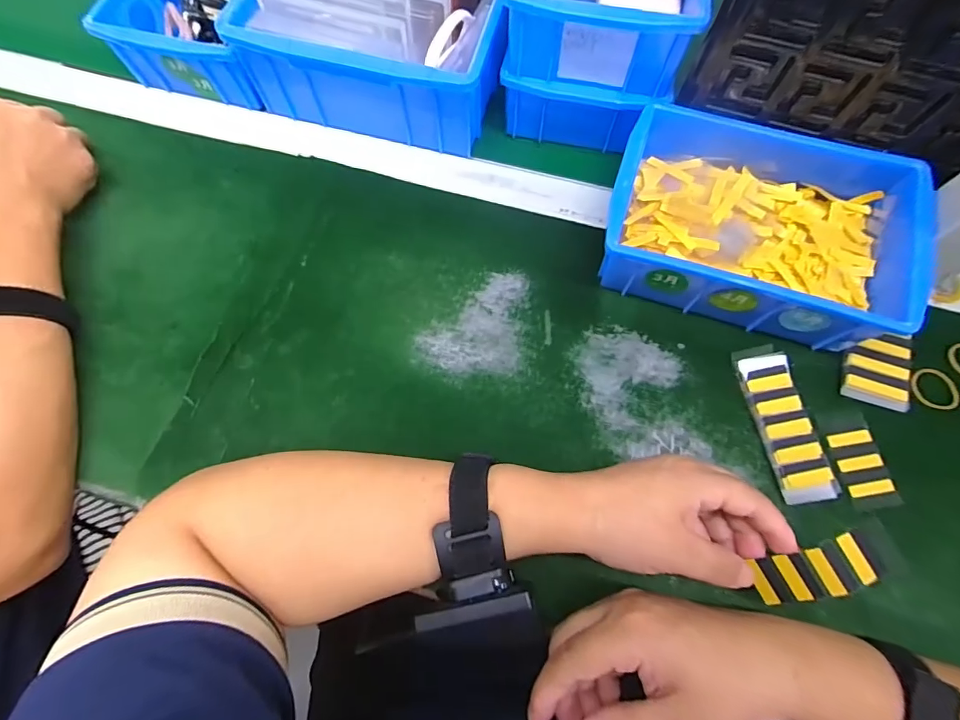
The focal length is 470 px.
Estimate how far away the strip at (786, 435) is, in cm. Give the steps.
Edge pixels: (758, 346), (818, 502)
Physical size ≈ 11.5 cm
Size in pixels = √((818 - 758)² + (502 - 346)²) = 167 px
Depth = focal length × physical size / size in pixels = 470 × 11.5 / 167 = 32.4 cm
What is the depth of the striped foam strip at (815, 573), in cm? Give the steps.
Edge pixels: (757, 591), (876, 555)
Physical size ≈ 6.8 cm
Size in pixels = √((876 - 757)² + (591 - 555)²) = 124 px
Depth = focal length × physical size / size in pixels = 470 × 6.8 / 124 = 25.8 cm
